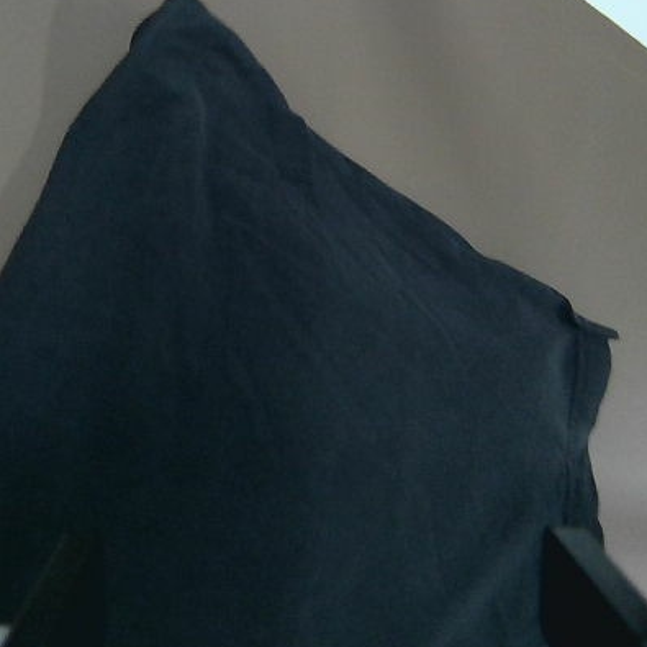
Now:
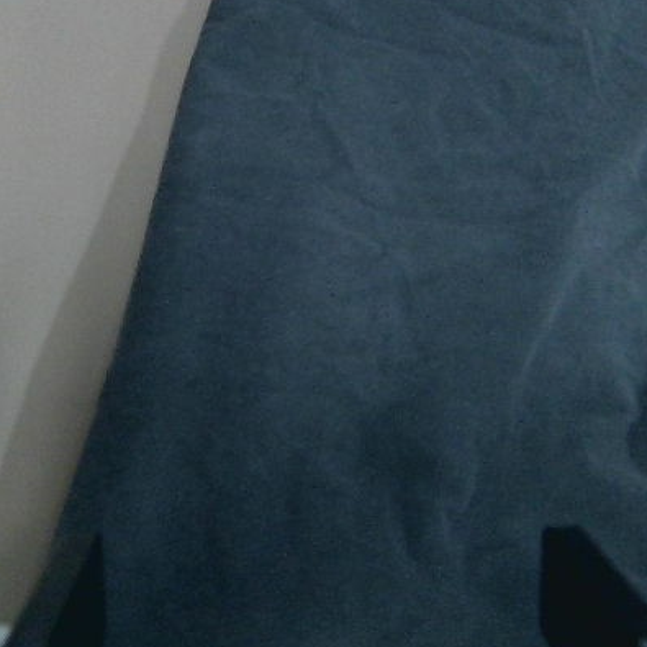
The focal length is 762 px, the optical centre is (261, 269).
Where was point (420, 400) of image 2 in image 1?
out of view
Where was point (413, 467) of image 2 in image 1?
out of view
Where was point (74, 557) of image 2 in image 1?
on the gripper
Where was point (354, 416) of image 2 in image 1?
out of view
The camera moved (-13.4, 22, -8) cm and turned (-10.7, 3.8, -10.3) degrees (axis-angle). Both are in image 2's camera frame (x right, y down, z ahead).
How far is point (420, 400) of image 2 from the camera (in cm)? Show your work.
Same point in image 1: out of view, so can't triangulate
Estimated depth: about 24.9 cm
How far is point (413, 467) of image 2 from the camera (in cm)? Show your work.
Same point in image 1: out of view, so can't triangulate
Estimated depth: about 24.2 cm
